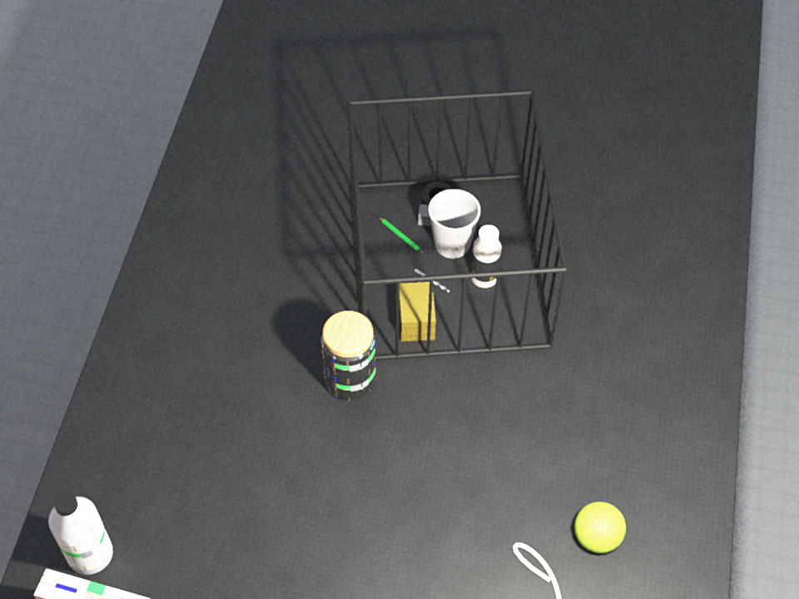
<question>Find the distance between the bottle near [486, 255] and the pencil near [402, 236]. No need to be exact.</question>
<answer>18cm</answer>
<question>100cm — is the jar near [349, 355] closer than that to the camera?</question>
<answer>no</answer>
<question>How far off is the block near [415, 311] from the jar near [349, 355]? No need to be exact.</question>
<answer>18cm</answer>
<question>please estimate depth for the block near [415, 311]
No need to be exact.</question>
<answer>204cm</answer>
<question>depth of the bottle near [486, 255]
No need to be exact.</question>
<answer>206cm</answer>
